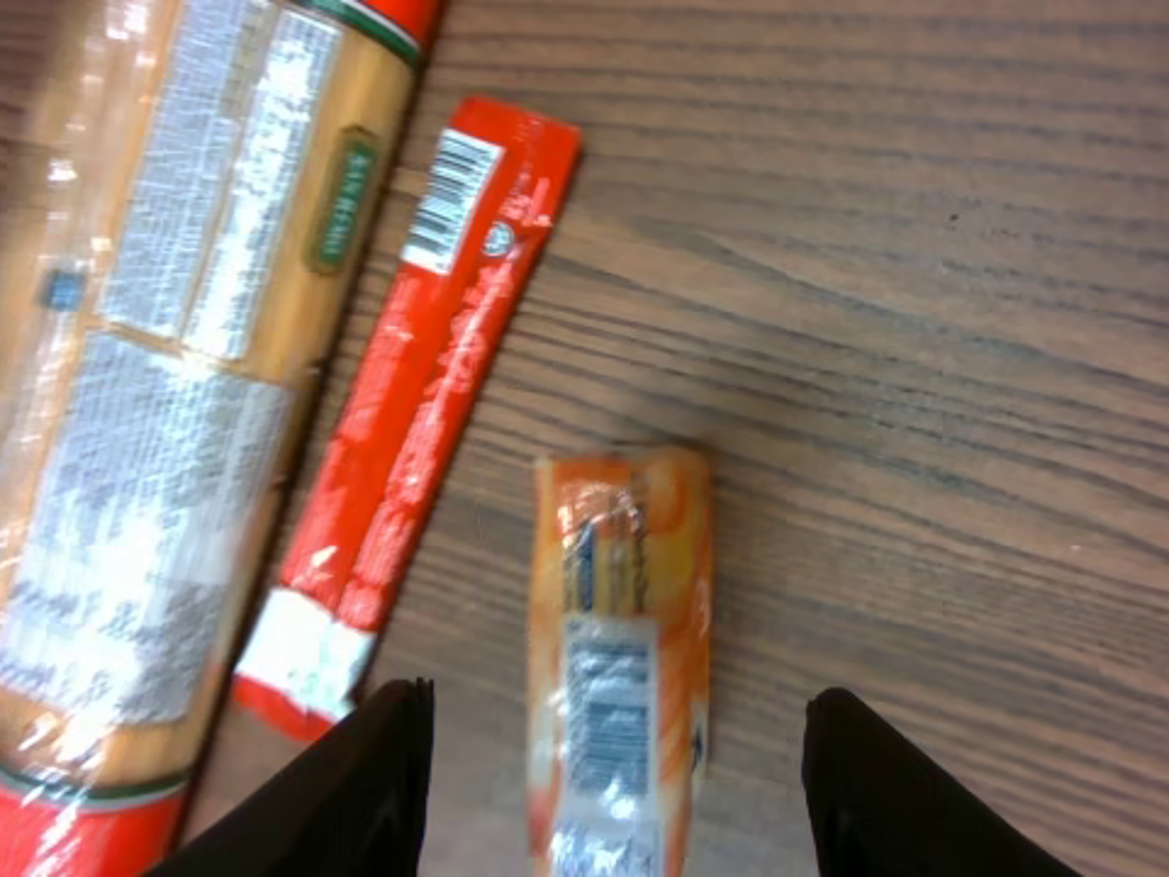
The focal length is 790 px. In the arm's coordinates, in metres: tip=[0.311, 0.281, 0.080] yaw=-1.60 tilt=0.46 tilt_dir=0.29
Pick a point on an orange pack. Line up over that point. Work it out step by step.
Orange pack: pixel (622, 524)
Spot straight below the gripper: (654, 656)
Gap right in the picture ≈ -0.006 m
Gap up in the picture ≈ 0.021 m
Picture right, in the arm's axes = (cos(yaw), sin(yaw)) = (cos(-1.60), sin(-1.60)) = (-0.029, -1.000)
Picture up, in the arm's axes = (-sin(yaw), cos(yaw)) = (1.000, -0.029)
Move = gap right × picture right + gap up × picture up = -0.006 × (-0.029, -1.000) + 0.021 × (1.000, -0.029) = (0.021, 0.005) m
Goal = tip + move = (0.311, 0.281) + (0.021, 0.005) = (0.332, 0.286) m
Length of the move = √(0.021² + 0.005²) = 0.022 m
Lined up before moving (within 0.02 m)? 0.022 ≥ 0.02, so no
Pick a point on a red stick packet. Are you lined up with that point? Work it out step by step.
Red stick packet: pixel (502, 162)
Spot straight below the gripper: (654, 656)
Gap right in the picture ≈ -0.041 m
Gap up in the picture ≈ 0.098 m
Picture right, in the arm's axes = (cos(yaw), sin(yaw)) = (cos(-1.60), sin(-1.60)) = (-0.029, -1.000)
Picture up, in the arm's axes = (-sin(yaw), cos(yaw)) = (1.000, -0.029)
Move = gap right × picture right + gap up × picture up = -0.041 × (-0.029, -1.000) + 0.098 × (1.000, -0.029) = (0.099, 0.038) m
Goal = tip + move = (0.311, 0.281) + (0.099, 0.038) = (0.410, 0.319) m
Length of the move = √(0.099² + 0.038²) = 0.106 m
Lined up (within 0.02 m)? 0.106 ≥ 0.02, so no
